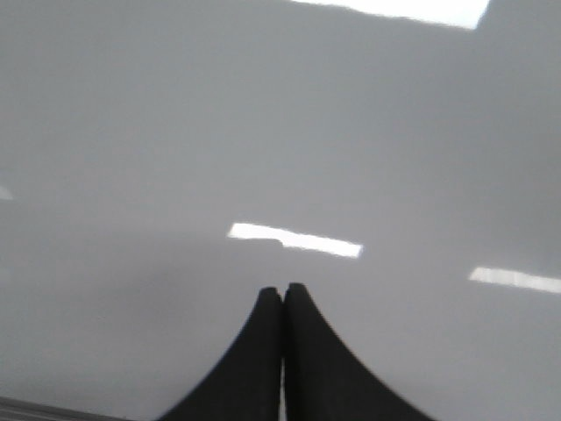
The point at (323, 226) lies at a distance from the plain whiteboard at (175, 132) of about 8.1 cm.
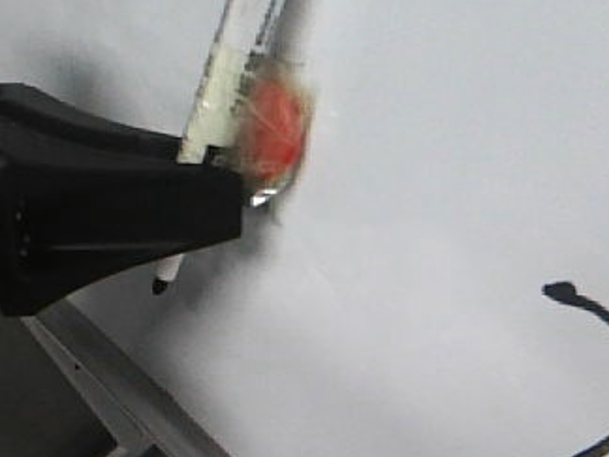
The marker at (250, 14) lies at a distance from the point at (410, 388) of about 11.3 cm.
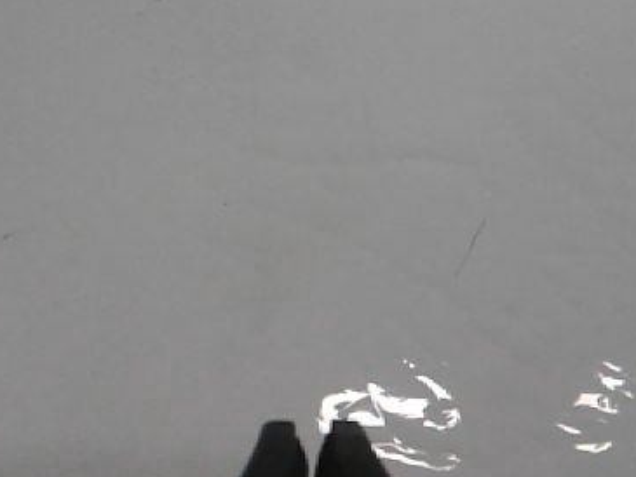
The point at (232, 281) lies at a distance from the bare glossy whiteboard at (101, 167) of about 4.2 cm.
